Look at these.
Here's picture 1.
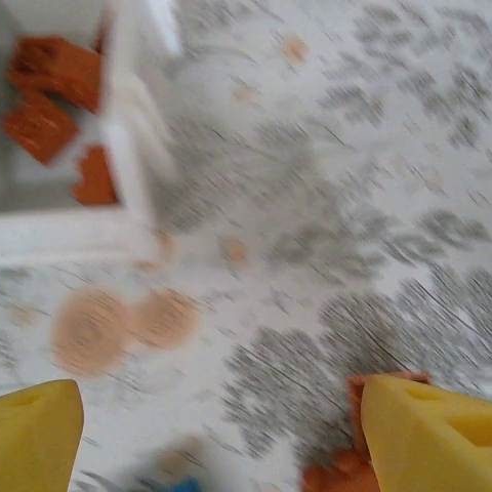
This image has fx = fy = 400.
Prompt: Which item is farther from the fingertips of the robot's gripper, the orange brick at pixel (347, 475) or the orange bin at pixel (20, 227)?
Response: The orange bin

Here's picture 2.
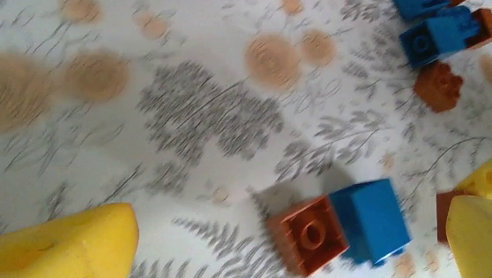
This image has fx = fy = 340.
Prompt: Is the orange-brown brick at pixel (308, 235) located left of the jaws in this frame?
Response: No

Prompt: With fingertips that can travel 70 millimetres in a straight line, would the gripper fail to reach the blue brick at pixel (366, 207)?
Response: Yes

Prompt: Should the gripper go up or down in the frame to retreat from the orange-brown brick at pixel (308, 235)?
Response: Up

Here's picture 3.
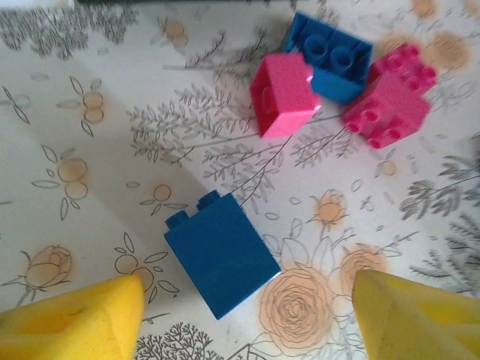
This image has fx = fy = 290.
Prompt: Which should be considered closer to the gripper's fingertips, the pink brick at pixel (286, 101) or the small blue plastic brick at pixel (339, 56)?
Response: The pink brick

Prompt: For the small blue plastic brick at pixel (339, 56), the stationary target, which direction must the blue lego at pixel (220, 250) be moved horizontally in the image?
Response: Right

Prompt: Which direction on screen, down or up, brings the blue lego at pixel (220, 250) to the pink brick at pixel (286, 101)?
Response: Up

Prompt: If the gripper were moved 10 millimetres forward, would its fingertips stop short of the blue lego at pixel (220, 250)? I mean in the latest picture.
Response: Yes

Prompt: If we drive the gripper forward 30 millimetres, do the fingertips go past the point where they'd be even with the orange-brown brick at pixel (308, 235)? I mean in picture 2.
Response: No

